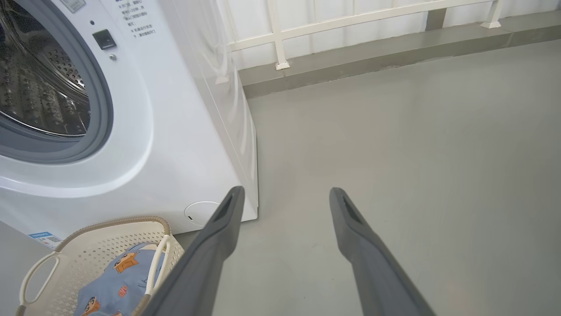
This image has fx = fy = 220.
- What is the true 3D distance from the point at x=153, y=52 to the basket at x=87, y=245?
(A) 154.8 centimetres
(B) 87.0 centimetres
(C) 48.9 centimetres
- (C) 48.9 centimetres
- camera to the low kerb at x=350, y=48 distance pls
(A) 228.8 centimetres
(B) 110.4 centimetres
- (B) 110.4 centimetres
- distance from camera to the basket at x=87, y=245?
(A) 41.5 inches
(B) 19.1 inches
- (B) 19.1 inches
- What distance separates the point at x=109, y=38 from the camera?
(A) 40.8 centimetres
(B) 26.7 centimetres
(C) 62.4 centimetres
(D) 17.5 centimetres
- (B) 26.7 centimetres
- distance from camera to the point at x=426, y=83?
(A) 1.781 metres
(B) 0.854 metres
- (B) 0.854 metres
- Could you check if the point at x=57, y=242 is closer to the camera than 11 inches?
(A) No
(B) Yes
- (A) No
